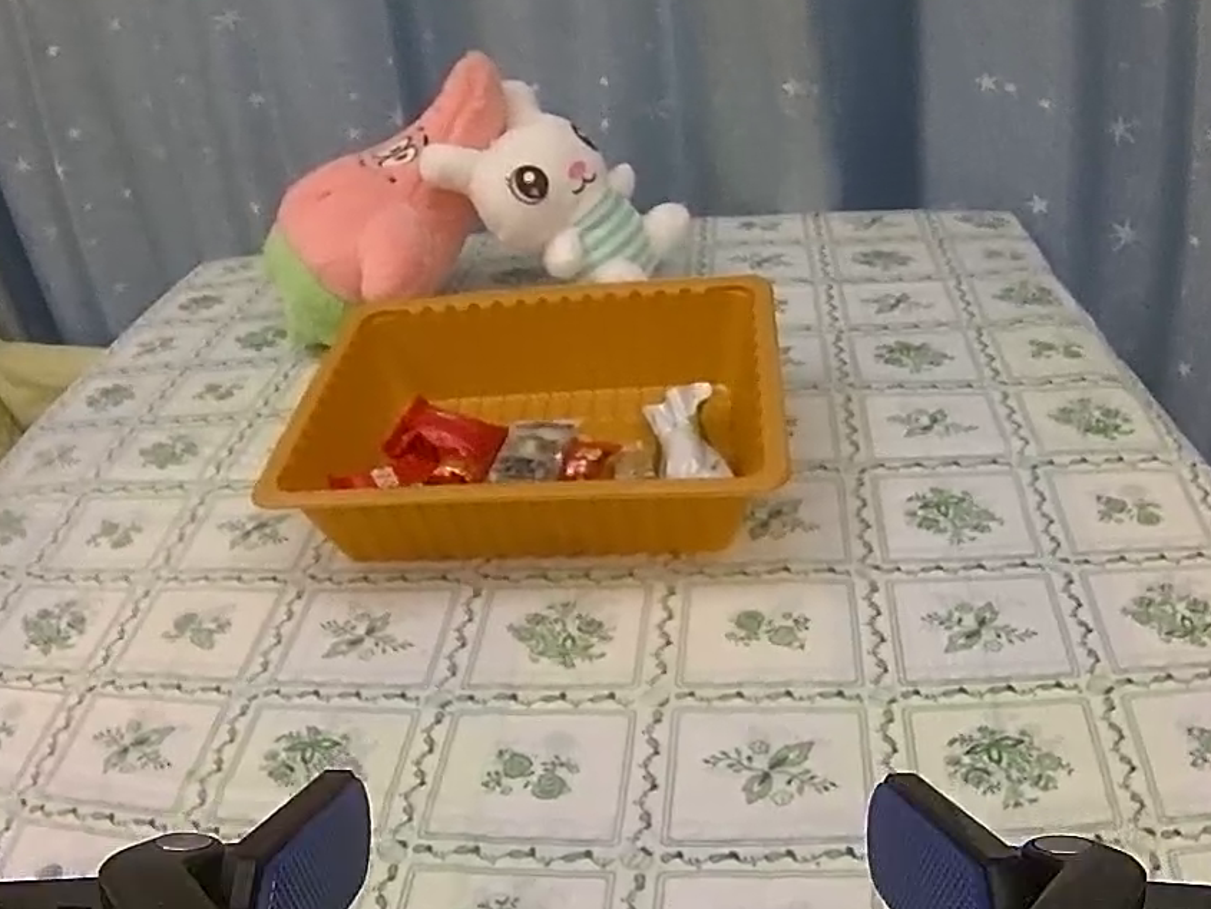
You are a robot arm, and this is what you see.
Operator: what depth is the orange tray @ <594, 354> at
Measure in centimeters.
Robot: The camera is 68.1 cm from the orange tray @ <594, 354>.
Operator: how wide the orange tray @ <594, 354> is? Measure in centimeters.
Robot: Looks like 27.4 cm.
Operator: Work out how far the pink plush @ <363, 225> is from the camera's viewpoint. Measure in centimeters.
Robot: The depth is 73.1 cm.
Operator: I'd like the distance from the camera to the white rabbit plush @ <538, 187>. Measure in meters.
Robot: It's roughly 0.745 m from the lens.
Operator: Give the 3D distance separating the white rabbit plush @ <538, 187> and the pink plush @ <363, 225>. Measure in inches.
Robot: I'd say 5.1 in.
